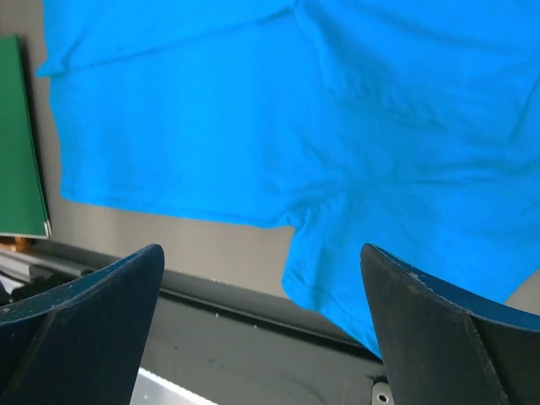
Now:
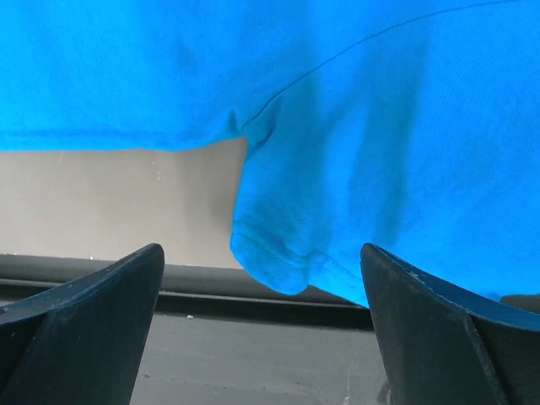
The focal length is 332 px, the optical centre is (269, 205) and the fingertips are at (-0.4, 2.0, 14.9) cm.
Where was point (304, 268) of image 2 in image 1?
[313, 295]
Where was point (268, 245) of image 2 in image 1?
[297, 279]
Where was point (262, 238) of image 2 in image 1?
[295, 276]
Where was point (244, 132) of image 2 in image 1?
[292, 223]
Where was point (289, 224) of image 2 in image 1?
[306, 268]
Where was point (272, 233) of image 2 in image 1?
[300, 274]
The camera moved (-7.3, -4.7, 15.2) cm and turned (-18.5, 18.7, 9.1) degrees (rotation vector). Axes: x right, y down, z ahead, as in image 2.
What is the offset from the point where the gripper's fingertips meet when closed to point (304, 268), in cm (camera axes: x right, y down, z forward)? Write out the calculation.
Same point in image 1: (313, 295)
Lens distortion: small
Without the rotation = (313, 295) rotated by (18.5, -18.7, -9.1) degrees = (208, 186)
Disparity in x = 208 − 304 = -96 px
Pixels from centre = 208 − 269 = -61 px
Depth = (focal length × move right − pixels from centre × move ahead) ÷ disparity = (332 × (-7.3) − (-61) × 15.2) ÷ (-96) = (-2423.6 − (-927.2)) ÷ (-96) = -1496.4 ÷ (-96) = 15.6 cm
Right of the camera = (x − centre x) × depth ÷ focal length = (304 − 269) × 15.6 ÷ 332 = 1.6 cm
Down from the camera = (y − centre y) × depth ÷ focal length = (268 − 205) × 15.6 ÷ 332 = 3.0 cm
Offset = (right, down, depth) − fingertips = (1.6, 3.0, 15.6) − (-0.4, 2.0, 14.9) = (2.0, 1.0, 0.7) cm
Between the fingers? maybe
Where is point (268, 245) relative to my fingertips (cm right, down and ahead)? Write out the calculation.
Same point in image 1: (297, 279)
Lens distortion: small
Without the rotation = (297, 279) rotated by (18.5, -18.7, -9.1) degrees = (190, 174)
Disparity in x = 190 − 268 = -78 px
Pixels from centre = 190 − 269 = -79 px
Depth = (focal length × move right − pixels from centre × move ahead) ÷ disparity = (332 × (-7.3) − (-79) × 15.2) ÷ (-78) = (-2423.6 − (-1200.8)) ÷ (-78) = -1222.8 ÷ (-78) = 15.7 cm
Right of the camera = (x − centre x) × depth ÷ focal length = (268 − 269) × 15.7 ÷ 332 = 0.0 cm
Down from the camera = (y − centre y) × depth ÷ focal length = (245 − 205) × 15.7 ÷ 332 = 1.9 cm
Offset = (right, down, depth) − fingertips = (0.0, 1.9, 15.7) − (-0.4, 2.0, 14.9) = (0.4, -0.1, 0.8) cm
Between the fingers? maybe
